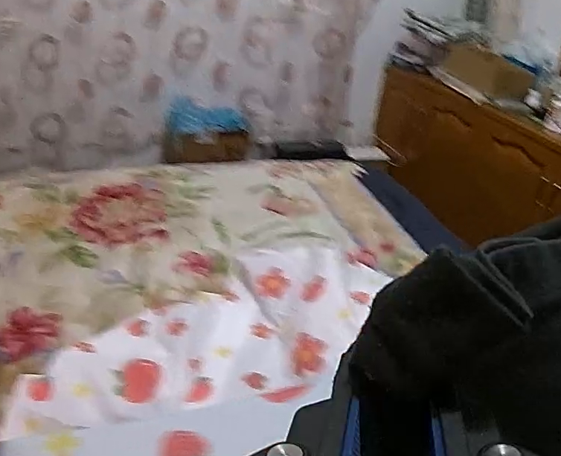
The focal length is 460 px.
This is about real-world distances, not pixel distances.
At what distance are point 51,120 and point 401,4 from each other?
163.8 centimetres

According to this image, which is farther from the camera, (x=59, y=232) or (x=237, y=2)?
(x=237, y=2)

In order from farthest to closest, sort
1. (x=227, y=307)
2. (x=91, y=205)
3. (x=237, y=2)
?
(x=237, y=2), (x=91, y=205), (x=227, y=307)

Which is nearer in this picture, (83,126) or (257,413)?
(257,413)

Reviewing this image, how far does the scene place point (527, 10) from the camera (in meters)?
1.675

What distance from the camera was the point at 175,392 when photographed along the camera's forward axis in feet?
1.956

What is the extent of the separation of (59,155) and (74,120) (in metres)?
0.158

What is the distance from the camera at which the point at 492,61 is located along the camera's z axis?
5.080 feet

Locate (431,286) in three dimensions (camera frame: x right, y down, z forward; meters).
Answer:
(0.032, 0.012, 0.093)

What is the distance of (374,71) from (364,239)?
129.2 cm

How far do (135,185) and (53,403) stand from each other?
78.2cm

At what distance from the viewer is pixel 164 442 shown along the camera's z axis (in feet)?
0.931

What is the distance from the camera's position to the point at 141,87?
5.929ft

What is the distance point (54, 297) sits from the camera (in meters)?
0.794

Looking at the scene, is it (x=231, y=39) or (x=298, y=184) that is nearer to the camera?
(x=298, y=184)

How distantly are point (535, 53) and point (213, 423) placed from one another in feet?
6.387

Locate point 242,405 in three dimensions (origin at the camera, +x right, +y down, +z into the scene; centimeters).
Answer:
(-3.2, 12.7, 31.6)

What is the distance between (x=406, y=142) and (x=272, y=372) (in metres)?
1.611

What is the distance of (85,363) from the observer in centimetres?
60.3

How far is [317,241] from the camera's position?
105.4 centimetres

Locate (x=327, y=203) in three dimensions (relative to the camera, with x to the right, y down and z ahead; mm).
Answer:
(127, -66, 1241)

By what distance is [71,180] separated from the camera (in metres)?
1.224

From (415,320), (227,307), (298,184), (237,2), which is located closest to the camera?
(415,320)
